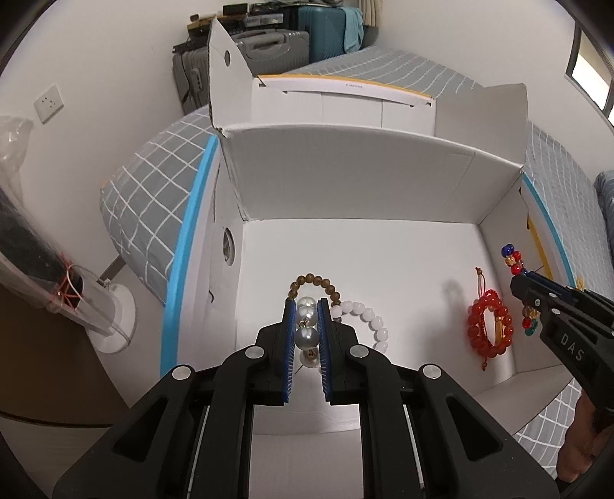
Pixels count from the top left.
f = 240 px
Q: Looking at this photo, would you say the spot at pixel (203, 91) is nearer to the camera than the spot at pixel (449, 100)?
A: No
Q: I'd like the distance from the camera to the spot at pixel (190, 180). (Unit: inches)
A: 11.5 inches
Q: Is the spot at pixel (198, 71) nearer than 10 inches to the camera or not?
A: No
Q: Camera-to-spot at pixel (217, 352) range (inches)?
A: 5.9 inches
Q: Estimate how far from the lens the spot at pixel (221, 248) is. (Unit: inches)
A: 7.1 inches
